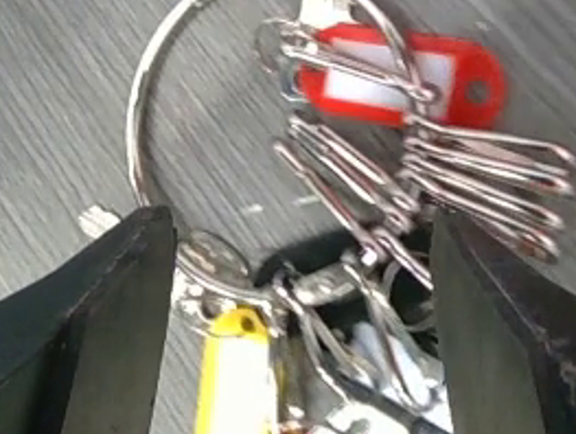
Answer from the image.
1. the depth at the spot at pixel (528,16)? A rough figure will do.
About 18 centimetres.
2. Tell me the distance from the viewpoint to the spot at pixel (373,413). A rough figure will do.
The spot at pixel (373,413) sits about 21 centimetres away.
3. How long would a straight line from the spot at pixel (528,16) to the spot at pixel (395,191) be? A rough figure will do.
About 5 centimetres apart.
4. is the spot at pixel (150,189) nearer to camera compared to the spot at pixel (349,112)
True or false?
False.
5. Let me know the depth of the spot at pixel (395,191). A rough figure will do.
It's 20 centimetres away.
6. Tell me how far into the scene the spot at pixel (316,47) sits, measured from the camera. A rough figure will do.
Roughly 20 centimetres.
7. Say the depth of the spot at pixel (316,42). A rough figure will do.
About 20 centimetres from the camera.
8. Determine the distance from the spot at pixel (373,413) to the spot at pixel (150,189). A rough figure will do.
About 8 centimetres, straight-line.
